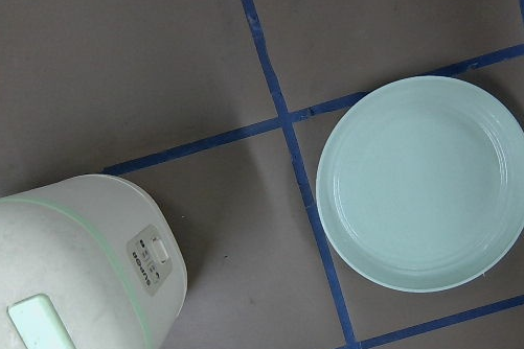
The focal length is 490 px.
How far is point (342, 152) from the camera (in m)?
0.444
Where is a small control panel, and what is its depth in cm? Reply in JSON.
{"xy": [150, 256], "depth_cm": 37.0}
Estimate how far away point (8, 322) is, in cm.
28.3
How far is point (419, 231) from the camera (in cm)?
46.6
